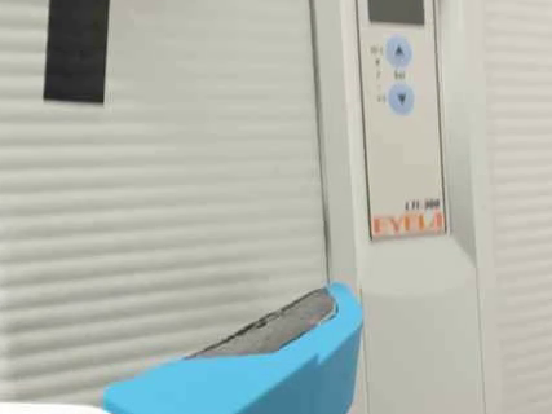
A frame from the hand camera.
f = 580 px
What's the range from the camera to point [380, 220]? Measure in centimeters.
Looks like 22.6cm.
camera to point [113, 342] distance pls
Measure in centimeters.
About 18.4cm from the camera.
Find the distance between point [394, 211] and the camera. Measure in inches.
Estimated at 9.0in.
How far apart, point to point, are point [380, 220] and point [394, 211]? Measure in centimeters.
Looks like 0.7cm.
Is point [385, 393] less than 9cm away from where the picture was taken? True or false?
false
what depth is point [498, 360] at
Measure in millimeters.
I'd estimate 247mm.
